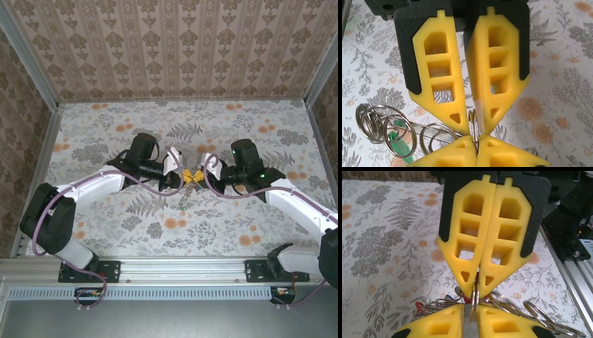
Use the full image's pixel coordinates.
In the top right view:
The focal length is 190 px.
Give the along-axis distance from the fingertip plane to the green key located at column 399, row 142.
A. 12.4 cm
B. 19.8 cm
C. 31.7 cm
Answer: A
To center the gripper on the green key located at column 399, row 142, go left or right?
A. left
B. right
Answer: A
